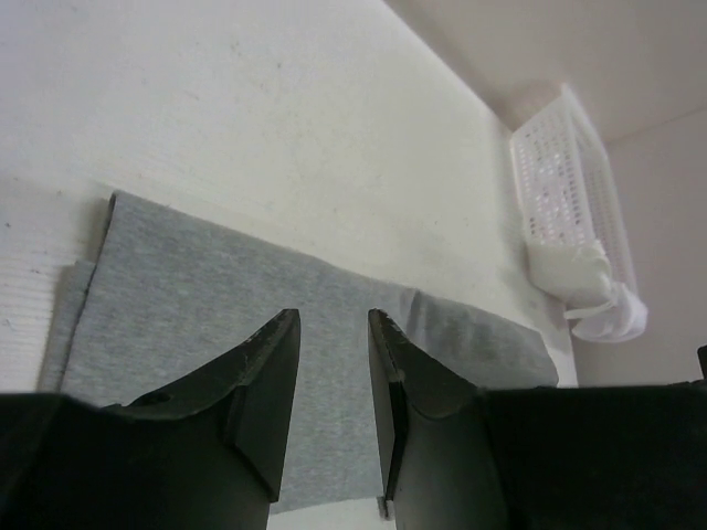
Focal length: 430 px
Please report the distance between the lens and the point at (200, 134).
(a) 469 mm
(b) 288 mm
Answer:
(b) 288 mm
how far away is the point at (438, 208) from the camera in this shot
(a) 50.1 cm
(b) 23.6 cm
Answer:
(a) 50.1 cm
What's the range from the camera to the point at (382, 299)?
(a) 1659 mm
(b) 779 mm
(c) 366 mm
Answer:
(c) 366 mm
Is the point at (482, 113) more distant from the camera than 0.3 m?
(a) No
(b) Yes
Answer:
(b) Yes
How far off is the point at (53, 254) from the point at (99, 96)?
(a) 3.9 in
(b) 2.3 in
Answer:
(a) 3.9 in
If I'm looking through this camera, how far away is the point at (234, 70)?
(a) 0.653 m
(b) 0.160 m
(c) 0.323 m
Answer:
(c) 0.323 m
